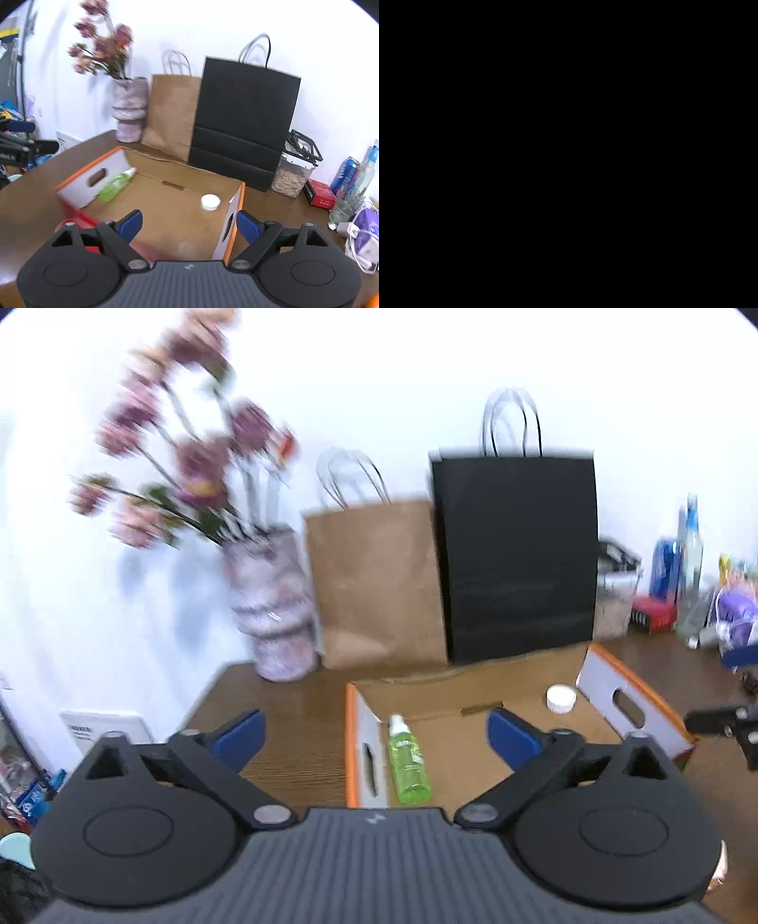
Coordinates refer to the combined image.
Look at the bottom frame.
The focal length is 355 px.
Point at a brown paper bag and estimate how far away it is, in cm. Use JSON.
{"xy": [374, 583], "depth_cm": 55.7}
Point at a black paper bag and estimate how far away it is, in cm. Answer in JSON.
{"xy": [517, 554], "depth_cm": 49.1}
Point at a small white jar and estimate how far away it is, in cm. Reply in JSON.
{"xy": [560, 698], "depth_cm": 41.0}
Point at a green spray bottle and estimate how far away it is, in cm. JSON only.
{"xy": [408, 763], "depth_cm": 34.1}
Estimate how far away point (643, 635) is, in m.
0.540
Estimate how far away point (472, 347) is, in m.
0.451
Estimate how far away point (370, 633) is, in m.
0.582
